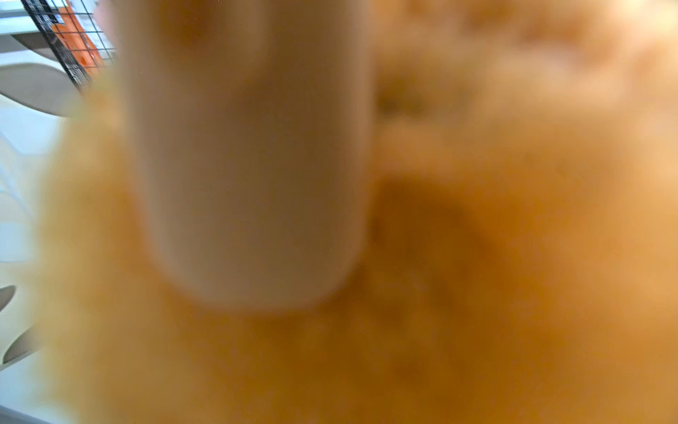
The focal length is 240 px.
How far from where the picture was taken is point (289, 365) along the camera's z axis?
0.04m

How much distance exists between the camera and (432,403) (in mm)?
40

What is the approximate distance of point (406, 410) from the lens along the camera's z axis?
0.131 feet

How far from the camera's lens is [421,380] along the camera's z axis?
4.0 cm

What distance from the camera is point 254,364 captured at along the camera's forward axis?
1.59 inches
